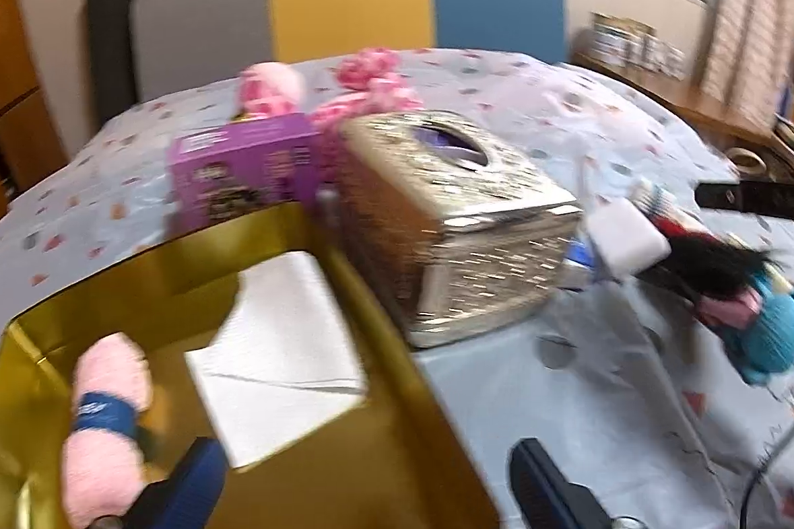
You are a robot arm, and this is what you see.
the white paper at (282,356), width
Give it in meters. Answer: 0.107
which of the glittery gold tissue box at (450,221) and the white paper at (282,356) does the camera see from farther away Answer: white paper
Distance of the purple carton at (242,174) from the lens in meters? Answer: 0.295
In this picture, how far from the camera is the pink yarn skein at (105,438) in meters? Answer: 0.191
